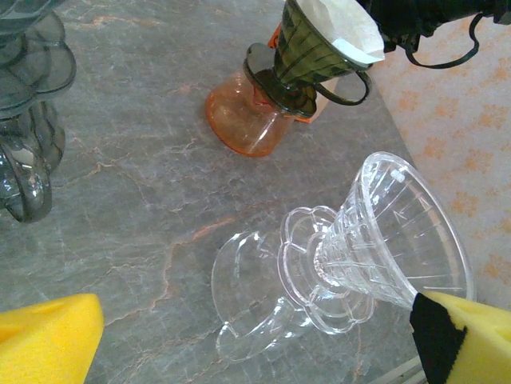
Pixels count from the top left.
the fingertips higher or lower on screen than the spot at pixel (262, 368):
Higher.
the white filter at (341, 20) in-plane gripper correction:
0.067 meters to the right; 0.087 meters up.
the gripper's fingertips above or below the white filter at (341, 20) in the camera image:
Below.
